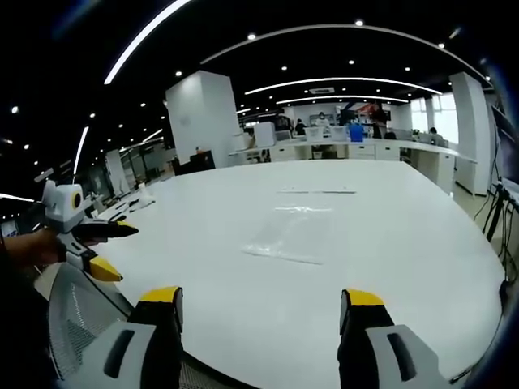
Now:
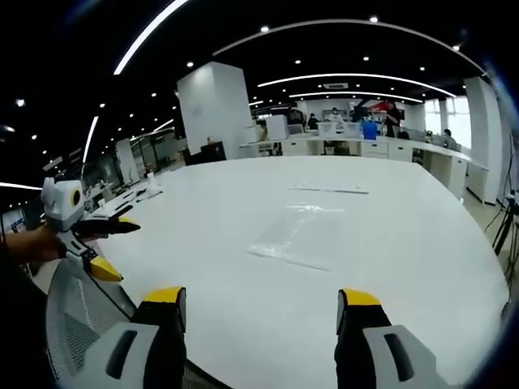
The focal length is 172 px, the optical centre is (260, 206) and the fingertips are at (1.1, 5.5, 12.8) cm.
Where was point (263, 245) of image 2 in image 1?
[257, 245]
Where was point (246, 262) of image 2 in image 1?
[242, 261]
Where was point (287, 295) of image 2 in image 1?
[284, 290]
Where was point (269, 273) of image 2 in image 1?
[265, 271]
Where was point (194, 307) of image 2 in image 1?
[191, 308]
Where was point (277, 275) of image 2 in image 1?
[273, 272]
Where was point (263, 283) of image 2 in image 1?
[260, 280]
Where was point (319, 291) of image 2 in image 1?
[315, 286]
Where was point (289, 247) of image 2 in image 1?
[283, 246]
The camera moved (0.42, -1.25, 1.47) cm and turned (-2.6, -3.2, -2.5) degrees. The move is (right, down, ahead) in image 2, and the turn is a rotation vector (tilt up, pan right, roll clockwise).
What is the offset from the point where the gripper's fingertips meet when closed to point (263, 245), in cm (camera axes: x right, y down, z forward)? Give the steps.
In image 1: (257, 245)
Lens distortion: small
Without the rotation = (257, 245) rotated by (2.6, 3.2, 2.5) degrees = (265, 237)
Parallax in y = 237 - 245 = -8 px, too small to triangulate
Depth ≈ 35.9 cm
Right of the camera = (x - centre x) × depth / focal length = (263 - 260) × 35.9 / 172 = 0.6 cm
Down from the camera = (y - centre y) × depth / focal length = (245 - 206) × 35.9 / 172 = 8.1 cm
From the fingertips = (right, down, depth) - fingertips = (0.6, 8.1, 35.9) - (1.1, 5.5, 12.8) = (-0.5, 2.6, 23.1) cm
Would closing now pinch that exact spot? no
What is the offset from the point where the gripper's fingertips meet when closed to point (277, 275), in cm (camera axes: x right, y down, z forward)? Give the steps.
In image 1: (273, 272)
Lens distortion: too large to triangulate
Depth ≈ 27.4 cm
Right of the camera ≈ 3.0 cm
Down from the camera ≈ 11.8 cm
From the fingertips = (right, down, depth) - fingertips = (3.0, 11.8, 27.4) - (1.1, 5.5, 12.8) = (1.9, 6.3, 14.6) cm
Would closing now pinch that exact spot? no
